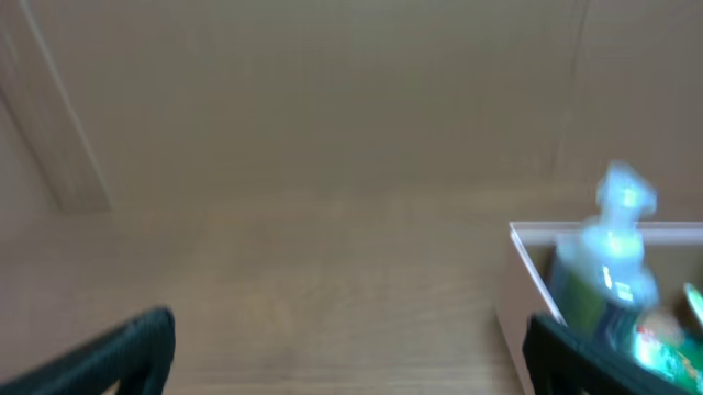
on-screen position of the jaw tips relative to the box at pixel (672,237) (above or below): below
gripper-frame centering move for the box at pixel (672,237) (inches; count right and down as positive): +11.3, +3.9
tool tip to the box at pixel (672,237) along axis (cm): 20.0
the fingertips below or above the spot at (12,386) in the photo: above
